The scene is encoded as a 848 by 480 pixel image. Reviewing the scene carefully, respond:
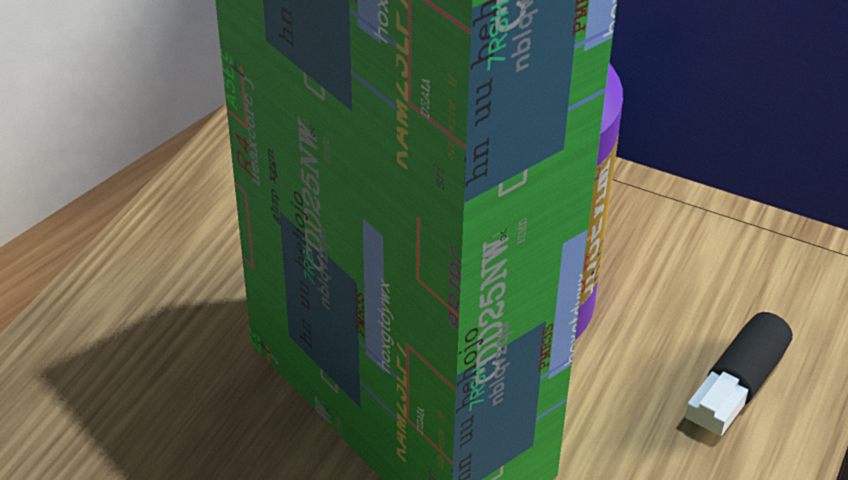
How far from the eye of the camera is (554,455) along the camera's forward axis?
39.3cm

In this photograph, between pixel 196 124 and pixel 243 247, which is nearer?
pixel 243 247

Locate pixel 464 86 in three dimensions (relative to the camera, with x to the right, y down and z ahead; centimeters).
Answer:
(0.8, -3.0, 27.9)

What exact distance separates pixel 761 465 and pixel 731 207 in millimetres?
108

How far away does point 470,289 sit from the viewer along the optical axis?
31.8cm

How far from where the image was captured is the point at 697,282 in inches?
18.07

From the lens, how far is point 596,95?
30.8 cm

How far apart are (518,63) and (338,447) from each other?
0.163 meters

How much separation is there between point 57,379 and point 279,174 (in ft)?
0.362

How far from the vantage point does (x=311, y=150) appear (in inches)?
13.57

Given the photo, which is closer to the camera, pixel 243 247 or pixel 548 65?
pixel 548 65

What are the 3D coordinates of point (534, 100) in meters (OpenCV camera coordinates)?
(0.023, -0.028, 0.294)

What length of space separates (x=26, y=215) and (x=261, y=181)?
23.72 inches

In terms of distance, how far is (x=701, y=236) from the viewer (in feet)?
1.556

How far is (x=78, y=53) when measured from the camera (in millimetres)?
907

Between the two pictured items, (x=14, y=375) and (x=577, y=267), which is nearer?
(x=577, y=267)

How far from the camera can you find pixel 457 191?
298 mm
